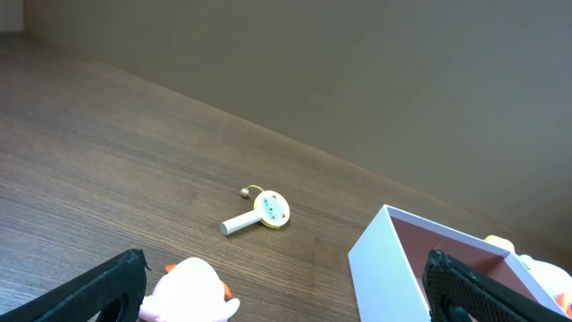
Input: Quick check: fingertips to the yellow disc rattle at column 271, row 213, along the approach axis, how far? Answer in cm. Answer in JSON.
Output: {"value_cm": 23.0}
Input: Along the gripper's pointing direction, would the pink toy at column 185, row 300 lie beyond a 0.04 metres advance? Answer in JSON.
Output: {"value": true}
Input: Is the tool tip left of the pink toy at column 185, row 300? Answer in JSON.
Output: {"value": false}
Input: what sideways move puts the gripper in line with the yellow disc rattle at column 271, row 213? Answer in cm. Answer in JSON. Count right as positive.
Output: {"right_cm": -2.0}
